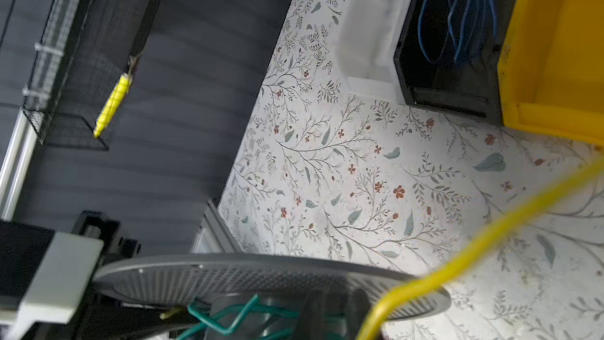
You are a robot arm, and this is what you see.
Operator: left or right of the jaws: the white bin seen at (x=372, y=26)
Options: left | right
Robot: right
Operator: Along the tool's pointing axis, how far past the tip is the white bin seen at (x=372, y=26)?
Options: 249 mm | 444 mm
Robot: 444 mm
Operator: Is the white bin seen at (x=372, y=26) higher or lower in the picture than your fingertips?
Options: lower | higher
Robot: higher
